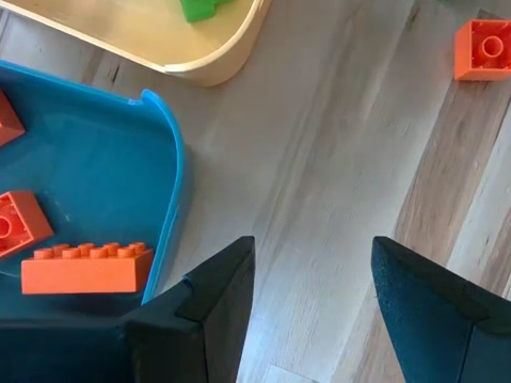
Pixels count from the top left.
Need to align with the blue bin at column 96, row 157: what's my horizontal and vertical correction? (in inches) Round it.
About 5 inches to the left and 0 inches up.
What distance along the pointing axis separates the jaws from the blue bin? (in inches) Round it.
Around 5 inches forward.
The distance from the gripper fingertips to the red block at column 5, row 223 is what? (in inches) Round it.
Roughly 8 inches.
